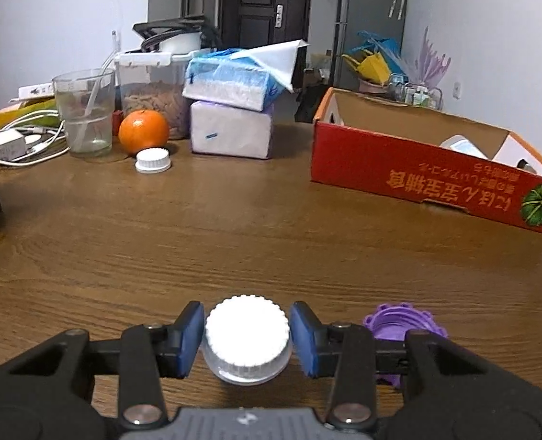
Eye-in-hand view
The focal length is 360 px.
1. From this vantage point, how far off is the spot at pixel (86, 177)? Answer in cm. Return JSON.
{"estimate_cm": 37.2}
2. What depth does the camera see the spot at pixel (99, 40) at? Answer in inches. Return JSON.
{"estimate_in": 90.6}
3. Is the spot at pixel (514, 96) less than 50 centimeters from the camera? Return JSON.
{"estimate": false}
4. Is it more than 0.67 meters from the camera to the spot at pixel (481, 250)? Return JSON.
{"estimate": false}
